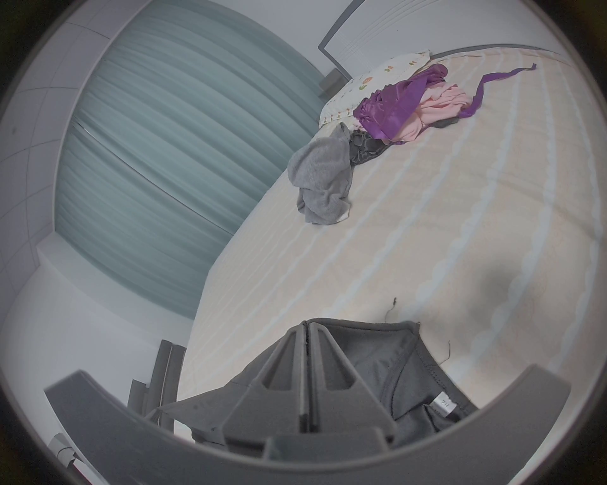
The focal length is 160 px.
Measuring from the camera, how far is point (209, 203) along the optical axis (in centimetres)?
133.8

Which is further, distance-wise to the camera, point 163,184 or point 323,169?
point 163,184

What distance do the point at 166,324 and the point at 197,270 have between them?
3.440 feet

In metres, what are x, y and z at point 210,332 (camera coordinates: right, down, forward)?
(-0.365, 0.353, 0.543)

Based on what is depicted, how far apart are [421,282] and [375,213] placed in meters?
0.14

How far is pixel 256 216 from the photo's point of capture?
933mm

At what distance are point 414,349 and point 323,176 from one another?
32.6cm

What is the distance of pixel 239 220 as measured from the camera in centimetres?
150.4

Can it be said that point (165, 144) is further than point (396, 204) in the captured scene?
Yes

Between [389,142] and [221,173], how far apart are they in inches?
52.57

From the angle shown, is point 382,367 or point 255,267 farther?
point 255,267

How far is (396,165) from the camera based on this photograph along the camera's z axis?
0.27 metres

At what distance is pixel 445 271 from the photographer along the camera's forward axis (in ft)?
0.45

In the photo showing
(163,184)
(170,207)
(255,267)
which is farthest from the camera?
(170,207)

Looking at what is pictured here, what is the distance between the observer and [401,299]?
0.526ft

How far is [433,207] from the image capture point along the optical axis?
179mm

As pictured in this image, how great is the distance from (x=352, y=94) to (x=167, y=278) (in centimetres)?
241.1

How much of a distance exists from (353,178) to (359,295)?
277mm

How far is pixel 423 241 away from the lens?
0.565ft

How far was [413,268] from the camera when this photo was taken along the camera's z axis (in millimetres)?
168

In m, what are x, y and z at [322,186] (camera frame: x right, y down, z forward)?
(0.039, -0.114, 0.318)

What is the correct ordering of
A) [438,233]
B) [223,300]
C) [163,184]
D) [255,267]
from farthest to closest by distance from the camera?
[163,184], [223,300], [255,267], [438,233]

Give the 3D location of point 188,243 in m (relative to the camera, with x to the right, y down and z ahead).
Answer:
(-1.194, 0.008, 1.486)
